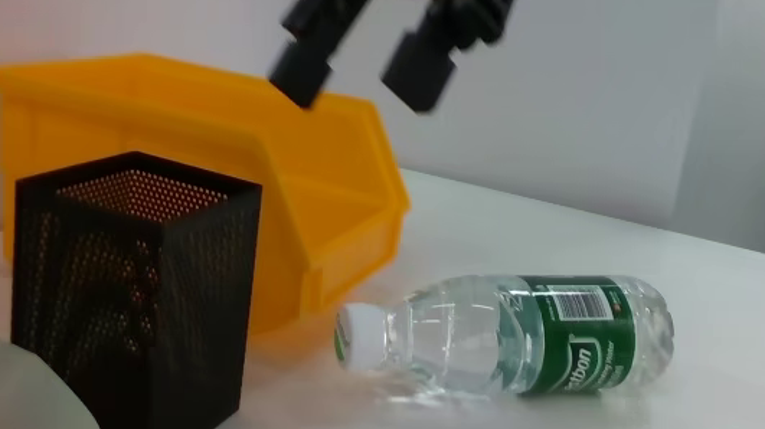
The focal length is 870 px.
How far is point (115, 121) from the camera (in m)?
0.47
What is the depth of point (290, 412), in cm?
41.5
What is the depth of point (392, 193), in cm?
55.3
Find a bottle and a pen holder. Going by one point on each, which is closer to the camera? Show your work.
Bottle: at (470, 334), depth ≈ 43.3 cm
Pen holder: at (134, 244), depth ≈ 32.8 cm
Comparison: 32.8 < 43.3
Closer: pen holder
